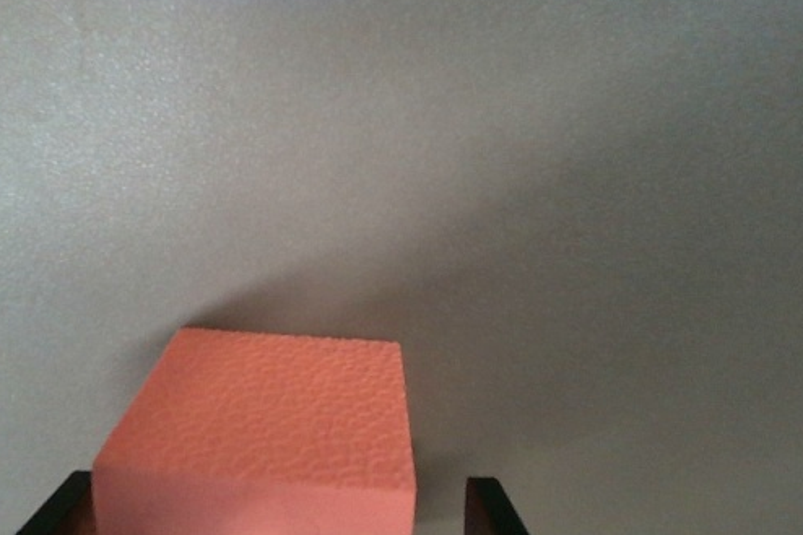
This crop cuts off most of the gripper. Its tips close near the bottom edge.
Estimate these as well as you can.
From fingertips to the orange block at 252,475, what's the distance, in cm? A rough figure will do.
6 centimetres, roughly.
